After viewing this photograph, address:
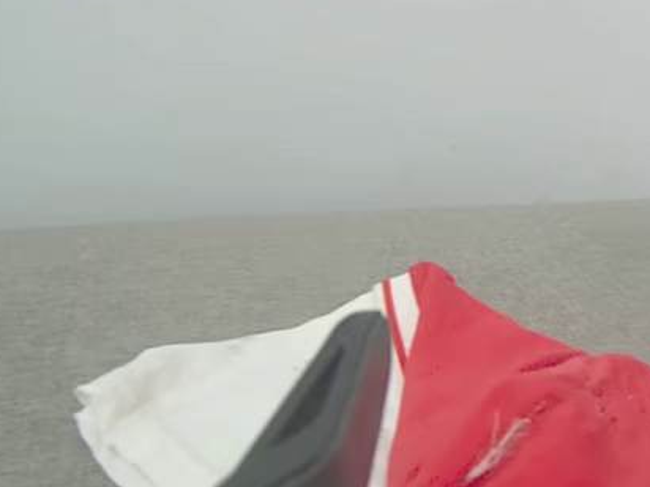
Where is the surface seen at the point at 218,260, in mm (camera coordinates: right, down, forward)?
(-50, 9, 415)

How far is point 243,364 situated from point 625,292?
18.8 cm

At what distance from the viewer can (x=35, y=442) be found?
302mm

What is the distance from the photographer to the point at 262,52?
1.970 feet

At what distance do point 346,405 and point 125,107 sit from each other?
550 millimetres

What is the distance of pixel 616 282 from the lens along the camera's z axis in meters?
0.38

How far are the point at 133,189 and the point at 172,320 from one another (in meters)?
0.29

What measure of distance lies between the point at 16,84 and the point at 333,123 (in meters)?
0.21

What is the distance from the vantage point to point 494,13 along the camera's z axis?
603 mm

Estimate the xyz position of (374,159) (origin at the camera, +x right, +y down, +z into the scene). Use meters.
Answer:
(0.040, -0.068, 0.651)

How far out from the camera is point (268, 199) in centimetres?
65.7

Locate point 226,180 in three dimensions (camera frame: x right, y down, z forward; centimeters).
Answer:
(-7.1, -4.8, 64.5)

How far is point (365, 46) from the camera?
60.6cm

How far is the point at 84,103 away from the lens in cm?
60.5

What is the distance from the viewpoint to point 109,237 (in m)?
0.44

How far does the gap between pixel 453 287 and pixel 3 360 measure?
0.574 ft

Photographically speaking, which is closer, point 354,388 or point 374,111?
point 354,388

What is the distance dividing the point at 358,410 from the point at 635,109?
645 millimetres

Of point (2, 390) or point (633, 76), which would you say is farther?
point (633, 76)

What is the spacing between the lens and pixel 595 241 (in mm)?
433

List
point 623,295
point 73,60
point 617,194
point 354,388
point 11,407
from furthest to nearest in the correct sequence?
point 617,194
point 73,60
point 623,295
point 11,407
point 354,388

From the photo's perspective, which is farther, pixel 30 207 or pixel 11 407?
pixel 30 207

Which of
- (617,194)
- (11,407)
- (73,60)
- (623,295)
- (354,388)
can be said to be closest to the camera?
(354,388)
